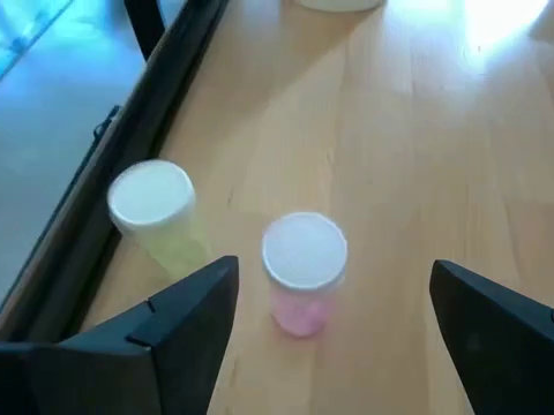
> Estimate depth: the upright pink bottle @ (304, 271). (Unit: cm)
That's 11.2 cm.
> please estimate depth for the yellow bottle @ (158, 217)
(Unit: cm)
12.6 cm.
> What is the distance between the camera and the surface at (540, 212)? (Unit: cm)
19.2 cm, roughly.
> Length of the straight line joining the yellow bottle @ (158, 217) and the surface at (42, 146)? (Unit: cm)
About 150.7 cm, straight-line.
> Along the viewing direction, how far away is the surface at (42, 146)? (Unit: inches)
54.5 in.
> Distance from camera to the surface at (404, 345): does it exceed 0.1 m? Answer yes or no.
Yes.
